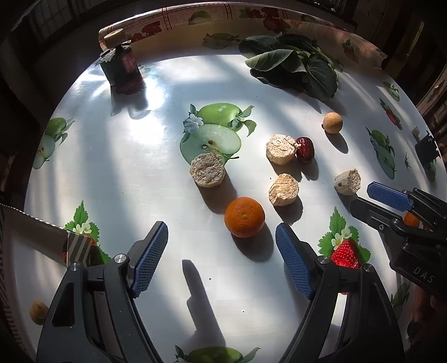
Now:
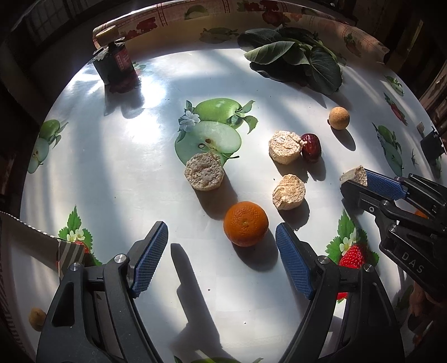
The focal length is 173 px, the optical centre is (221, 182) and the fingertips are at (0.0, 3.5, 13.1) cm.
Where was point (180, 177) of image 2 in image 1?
[185, 175]
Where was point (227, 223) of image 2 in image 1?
[228, 216]
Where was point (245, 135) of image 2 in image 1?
[244, 138]
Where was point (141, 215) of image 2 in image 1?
[148, 210]
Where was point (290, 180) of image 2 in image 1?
[285, 179]
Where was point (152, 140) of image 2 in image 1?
[158, 140]
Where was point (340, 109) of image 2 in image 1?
[334, 114]
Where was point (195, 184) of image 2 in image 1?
[199, 181]
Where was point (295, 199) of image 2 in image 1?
[289, 195]
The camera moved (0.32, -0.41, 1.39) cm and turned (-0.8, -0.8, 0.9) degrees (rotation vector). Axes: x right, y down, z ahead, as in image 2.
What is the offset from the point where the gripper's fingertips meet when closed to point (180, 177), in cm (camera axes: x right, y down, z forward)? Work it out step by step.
Same point in image 1: (185, 175)
Lens distortion: small
With the camera's turn undone = (185, 175) rotated by (0.8, 0.8, -0.9) degrees = (187, 173)
Shift in x = 187 − 180 = 7 px, too small to triangulate
Depth by eye ≈ 14.4 cm
Right of the camera = (x − centre x) × depth / focal length = (180 − 221) × 14.4 / 173 = -3.4 cm
Down from the camera = (y − centre y) × depth / focal length = (177 − 182) × 14.4 / 173 = -0.4 cm
From the fingertips = (right, down, depth) − fingertips = (-3.4, -0.4, 14.4) − (0.0, 3.5, 13.1) = (-3.4, -3.9, 1.3) cm
Between the fingers? no
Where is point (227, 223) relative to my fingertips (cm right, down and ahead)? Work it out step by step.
Same point in image 1: (228, 216)
Lens distortion: small
With the camera's turn undone = (228, 216) rotated by (0.8, 0.8, -0.9) degrees = (231, 213)
Shift in y = 213 − 223 = -10 px
Pixels from centre = 213 − 182 = 31 px
Depth = (focal length × move down − pixels from centre × move ahead) / shift = (173 × (-0.41) − 31 × 1.39) / (-10) = (-70.93 − 43.09) / (-10) = -114.02 / (-10) = 11.4 cm
Right of the camera = (x − centre x) × depth / focal length = (227 − 221) × 11.4 / 173 = 0.4 cm
Down from the camera = (y − centre y) × depth / focal length = (223 − 182) × 11.4 / 173 = 2.7 cm
From the fingertips = (right, down, depth) − fingertips = (0.4, 2.7, 11.4) − (0.0, 3.5, 13.1) = (0.4, -0.8, -1.7) cm
Between the fingers? maybe
